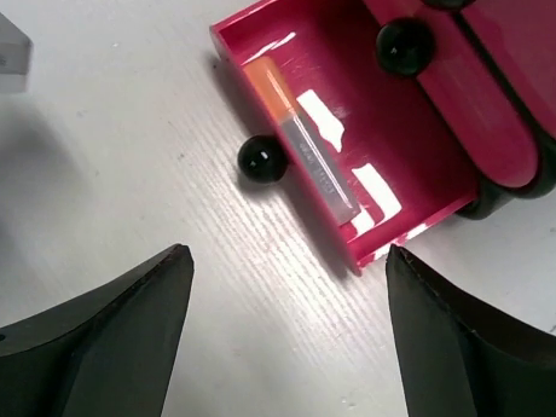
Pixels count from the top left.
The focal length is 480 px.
Prompt: Tell me how far into the scene the pulled-out drawer seen at [262, 13] sits, measured from the camera. Report lengths in mm. Leave out the unit.
Response: 299

Prompt: Tell me how far into the scene the orange-grey marker seen at [302, 139] sits, measured from the camera. Report lengths in mm. Leave out the unit.
Response: 294

Prompt: Tell me how far into the scene the spot at pixel [432, 175] sits, measured from the camera. Report lengths in mm. Leave out the unit.
Response: 306

Prompt: Tell me how far into the scene the spot at pixel [16, 232] sits, measured from the camera. Report lengths in mm. Leave out the unit.
Response: 293

Prompt: Tell me how far into the scene the spot at pixel [129, 177] sits, measured from the camera. Report lengths in mm. Leave out the unit.
Response: 305

Prompt: Tell me how far into the scene the spot at pixel [236, 293] sits, measured from the camera. Report lengths in mm. Leave out the unit.
Response: 295

Prompt: If you measured from the camera, how much farther would the spot at pixel [306, 70] be than the spot at pixel [465, 69], in mm? Leave out the unit.
Response: 104

Prompt: What distance separates the spot at pixel [465, 69] from the pulled-out drawer seen at [262, 13], in mm? Leave out the unit.
Response: 140

